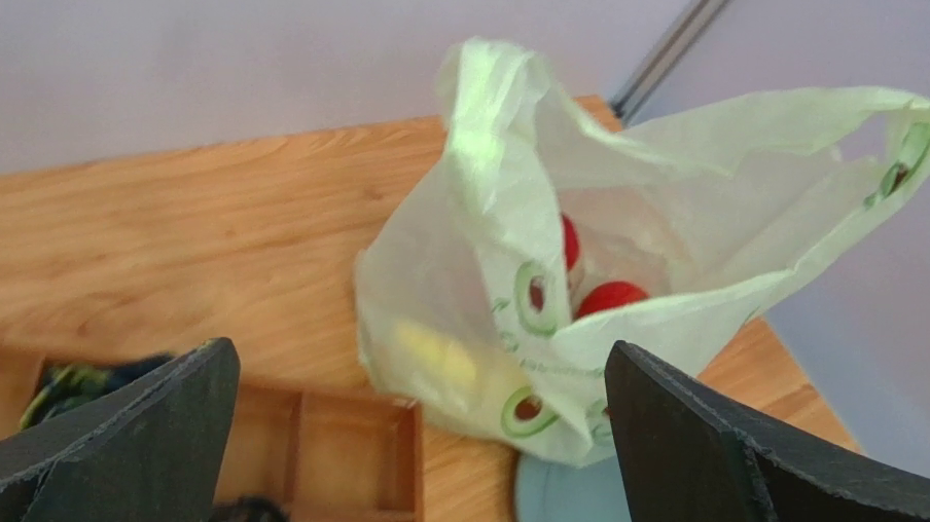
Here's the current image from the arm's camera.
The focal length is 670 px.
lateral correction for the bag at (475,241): right
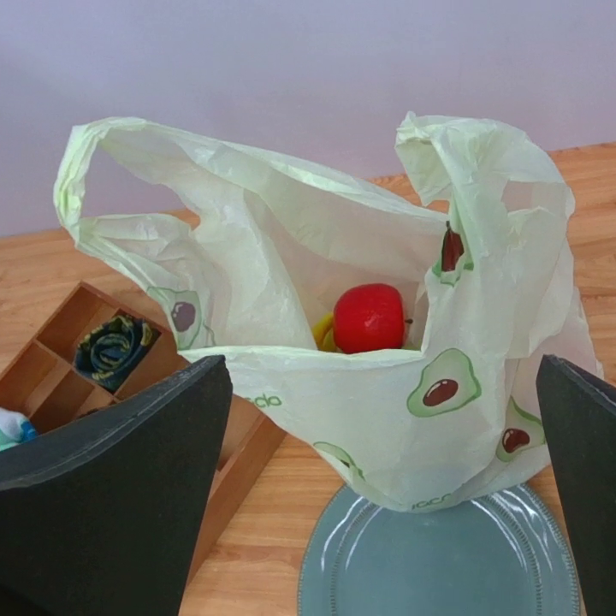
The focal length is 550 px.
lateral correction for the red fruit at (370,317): left
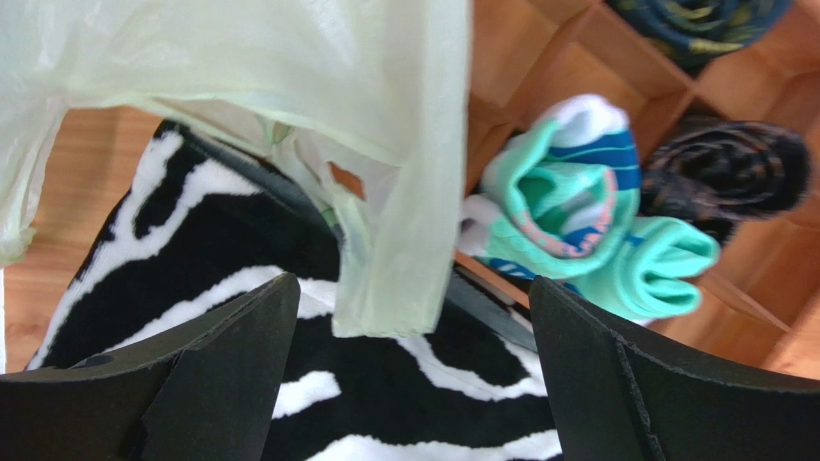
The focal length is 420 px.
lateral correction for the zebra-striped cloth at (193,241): left
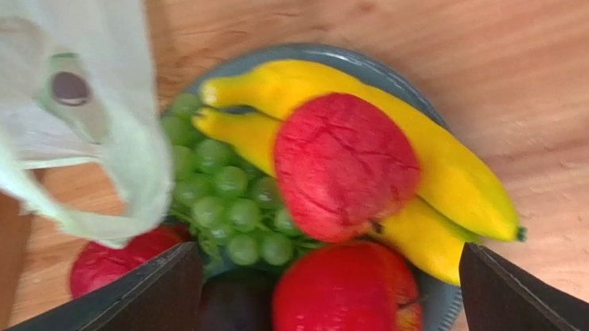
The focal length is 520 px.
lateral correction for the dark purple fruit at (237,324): left
